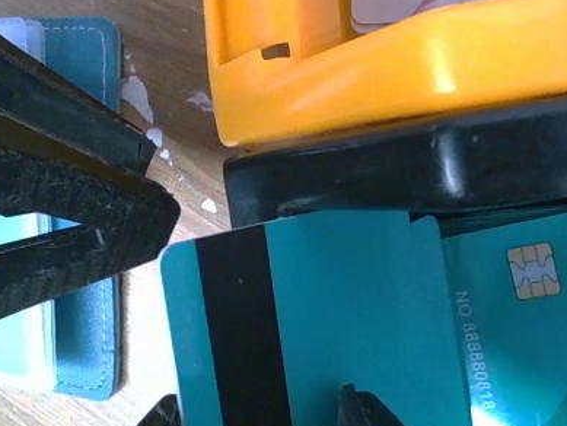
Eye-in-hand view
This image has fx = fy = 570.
Which of point x=193, y=123 and point x=317, y=298 is at the front, depth-wise?
Answer:
point x=317, y=298
Which of point x=219, y=171 and point x=315, y=365 is at the front, depth-wise?
Answer:
point x=315, y=365
Which of point x=410, y=425 and point x=212, y=415 is at the front, depth-wise?
Answer:
point x=212, y=415
From where this photo was taken, how far away is point x=251, y=94?
Answer:
~98 mm
Between point x=410, y=425 and point x=317, y=298, how far is it?
Answer:
~35 mm
Give the 3D distance separating point x=219, y=171 and point x=193, y=123.
Answer:
~14 mm
